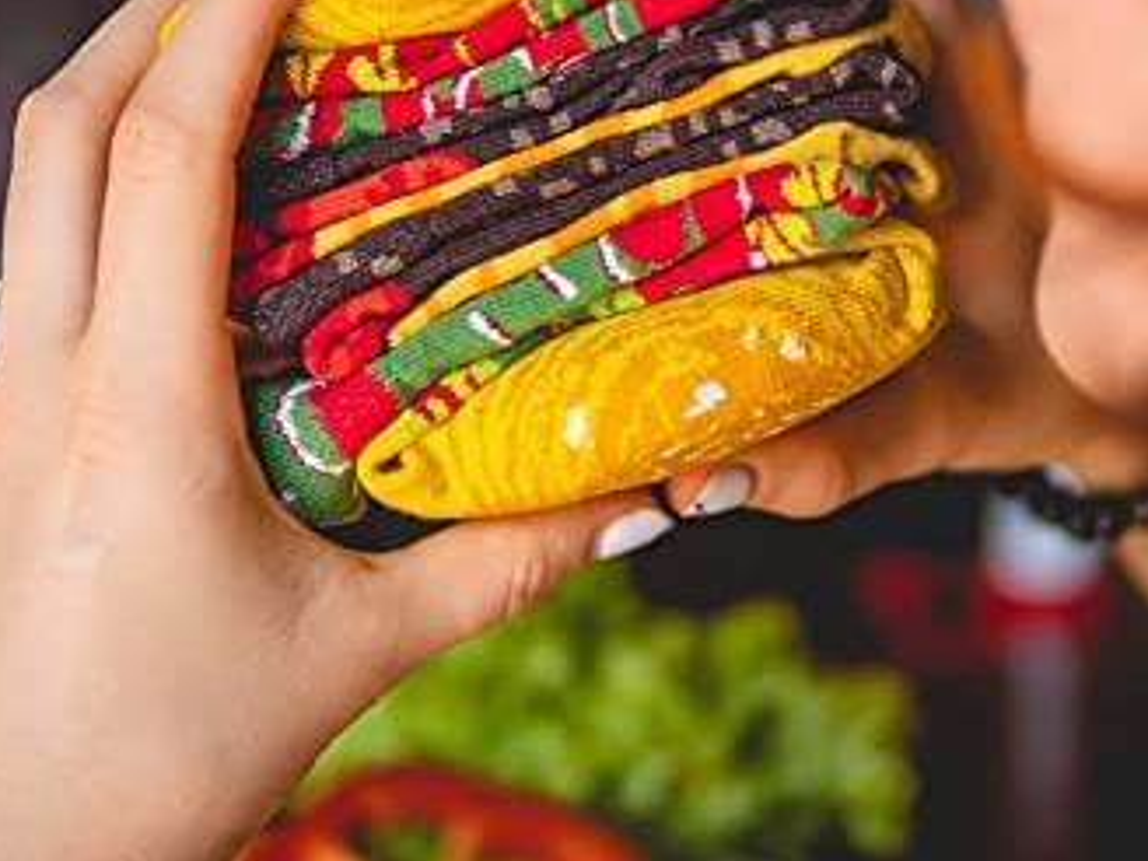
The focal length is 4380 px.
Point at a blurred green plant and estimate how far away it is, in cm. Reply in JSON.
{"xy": [663, 729], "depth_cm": 112.9}
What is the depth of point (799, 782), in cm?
116.0
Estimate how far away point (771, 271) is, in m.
0.86
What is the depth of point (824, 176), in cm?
85.0
